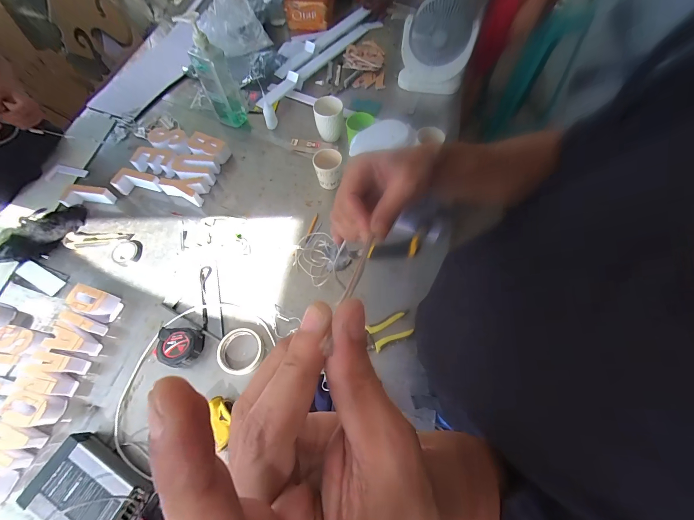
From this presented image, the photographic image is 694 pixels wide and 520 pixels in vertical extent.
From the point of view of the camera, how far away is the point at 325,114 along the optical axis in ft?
2.77

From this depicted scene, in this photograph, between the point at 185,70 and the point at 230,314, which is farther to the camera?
the point at 185,70

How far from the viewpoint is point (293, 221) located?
0.80 m

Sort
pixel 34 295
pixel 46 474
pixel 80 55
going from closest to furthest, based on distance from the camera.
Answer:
pixel 46 474
pixel 34 295
pixel 80 55

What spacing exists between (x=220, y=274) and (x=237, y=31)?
1.14 metres

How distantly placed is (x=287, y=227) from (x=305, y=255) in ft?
0.34

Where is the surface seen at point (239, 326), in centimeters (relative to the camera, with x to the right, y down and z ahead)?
(-24.0, 14.8, 66.9)

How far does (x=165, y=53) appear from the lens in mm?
1143

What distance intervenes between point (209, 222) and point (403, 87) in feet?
2.58

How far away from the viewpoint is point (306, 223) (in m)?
0.79

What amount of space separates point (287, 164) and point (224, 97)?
0.976ft

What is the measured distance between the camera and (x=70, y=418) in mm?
628

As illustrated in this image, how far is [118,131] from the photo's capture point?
40.12 inches

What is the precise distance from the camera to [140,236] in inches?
31.32

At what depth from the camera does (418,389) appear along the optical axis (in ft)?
1.95

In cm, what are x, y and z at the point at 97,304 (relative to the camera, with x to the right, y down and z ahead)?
(-55.4, 10.0, 66.6)

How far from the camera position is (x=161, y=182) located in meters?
0.83

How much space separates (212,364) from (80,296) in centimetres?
35.4

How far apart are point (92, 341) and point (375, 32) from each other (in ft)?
4.41

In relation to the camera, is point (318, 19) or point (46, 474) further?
point (318, 19)

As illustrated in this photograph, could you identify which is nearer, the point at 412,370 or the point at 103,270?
the point at 412,370

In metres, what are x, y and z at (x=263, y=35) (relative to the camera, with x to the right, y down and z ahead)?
(-0.343, -0.924, 1.231)

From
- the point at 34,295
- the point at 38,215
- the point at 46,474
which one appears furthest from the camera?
the point at 38,215
